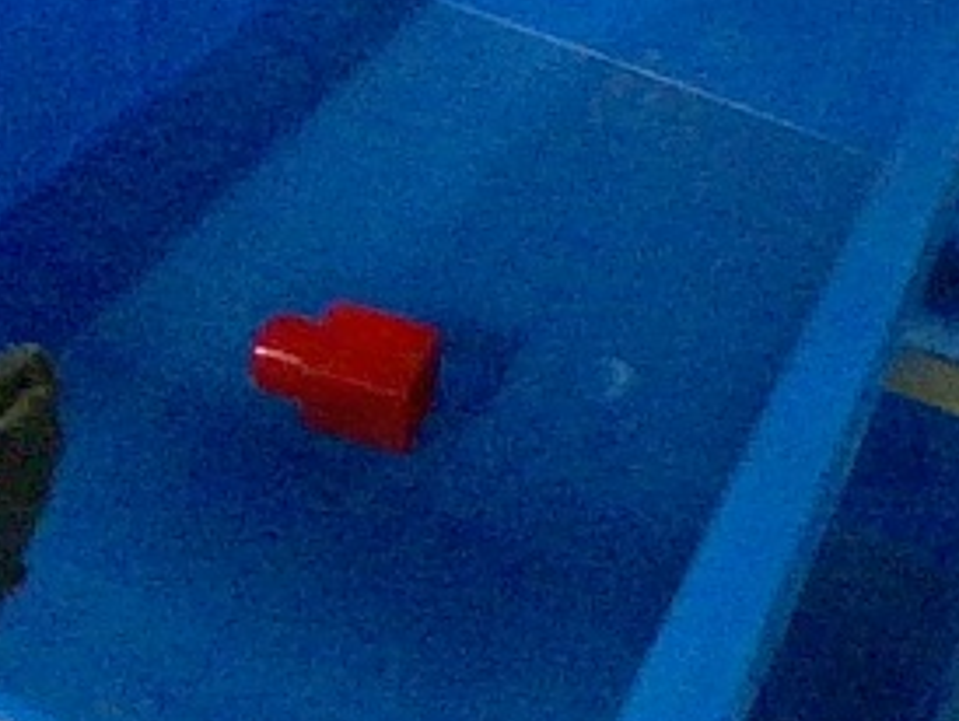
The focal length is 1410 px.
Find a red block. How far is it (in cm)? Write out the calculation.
Location: (348, 369)
Edge pixels: (252, 343), (437, 396)
Size in pixels = sqrt((437 - 252)^2 + (396 - 343)^2) = 192 px
Real size ≈ 6.2 cm
Distance from the camera = focal length * real size / size in pixels = 1410 * 6.2 / 192 = 45.5 cm
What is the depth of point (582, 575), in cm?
42.8
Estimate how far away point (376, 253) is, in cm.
52.9
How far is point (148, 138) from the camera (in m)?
0.565
